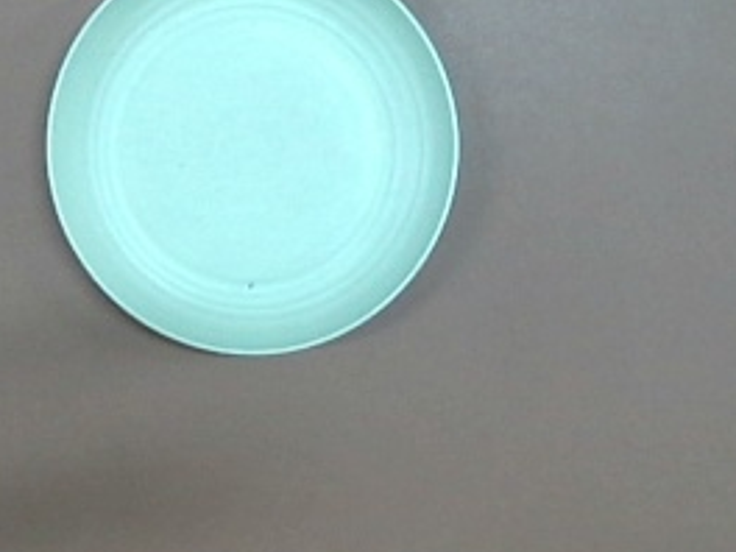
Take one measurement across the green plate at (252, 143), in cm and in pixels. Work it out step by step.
Real size ~ 22.6 cm
Opposite edges: (46, 147), (458, 147)
Apparent size = 458 - 46 = 412 px
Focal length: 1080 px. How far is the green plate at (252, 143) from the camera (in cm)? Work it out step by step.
Depth = focal length * real size / apparent size = 1080 * 22.6 / 412 = 59.2 cm
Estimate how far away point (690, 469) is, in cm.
64.4
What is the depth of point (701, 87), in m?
0.607
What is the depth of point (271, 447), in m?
0.637
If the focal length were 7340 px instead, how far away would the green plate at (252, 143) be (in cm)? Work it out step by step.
Depth = focal length * real size / apparent size = 7340 * 22.6 / 412 = 402.6 cm
